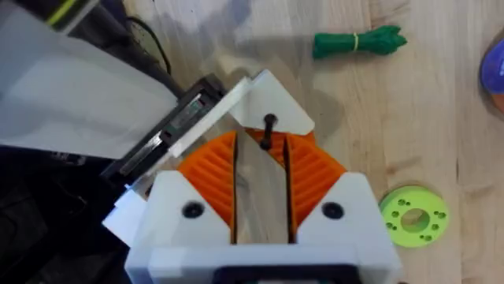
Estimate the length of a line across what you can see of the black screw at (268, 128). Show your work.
Physical span ≈ 2.7 cm
Edges: (265, 150), (271, 113)
Span in pixels = sqrt((271 - 265)^2 + (150 - 113)^2) = 37 px
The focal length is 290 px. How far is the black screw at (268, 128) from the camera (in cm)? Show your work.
Distance = focal length * physical span / span in pixels = 290 * 2.7 / 37 = 21.2 cm
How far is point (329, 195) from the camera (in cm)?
12.4
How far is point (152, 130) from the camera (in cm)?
18.8
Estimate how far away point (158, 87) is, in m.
0.18
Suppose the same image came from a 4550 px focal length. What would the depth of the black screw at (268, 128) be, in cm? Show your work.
Distance = focal length * physical span / span in pixels = 4550 * 2.7 / 37 = 332.0 cm
